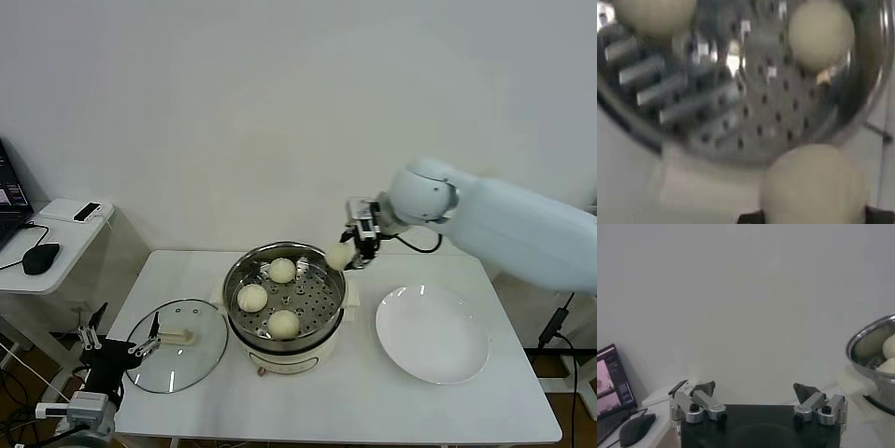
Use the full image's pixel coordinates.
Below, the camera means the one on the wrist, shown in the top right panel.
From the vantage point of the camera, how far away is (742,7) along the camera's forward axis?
0.381 metres

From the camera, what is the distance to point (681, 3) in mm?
321

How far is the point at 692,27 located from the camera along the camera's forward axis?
1.181 feet

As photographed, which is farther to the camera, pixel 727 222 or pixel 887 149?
pixel 887 149

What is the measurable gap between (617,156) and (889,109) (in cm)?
42.9

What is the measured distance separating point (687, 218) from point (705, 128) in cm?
17.5

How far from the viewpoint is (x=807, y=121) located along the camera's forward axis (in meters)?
0.379

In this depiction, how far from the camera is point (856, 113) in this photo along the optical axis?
0.330m

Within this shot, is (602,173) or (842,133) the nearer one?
(842,133)

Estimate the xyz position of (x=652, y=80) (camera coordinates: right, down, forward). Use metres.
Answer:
(-0.082, -0.027, 0.338)

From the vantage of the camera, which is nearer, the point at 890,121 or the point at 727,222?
the point at 727,222

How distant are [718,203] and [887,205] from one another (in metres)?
0.374

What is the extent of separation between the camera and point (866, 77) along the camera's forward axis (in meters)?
0.360

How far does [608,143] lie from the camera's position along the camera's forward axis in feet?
1.508

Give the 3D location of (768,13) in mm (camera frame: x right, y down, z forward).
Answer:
(25, -104, 389)

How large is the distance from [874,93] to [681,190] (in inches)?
7.79

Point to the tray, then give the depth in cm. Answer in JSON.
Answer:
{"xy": [722, 93], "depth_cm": 35.8}

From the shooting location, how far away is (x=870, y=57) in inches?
14.50
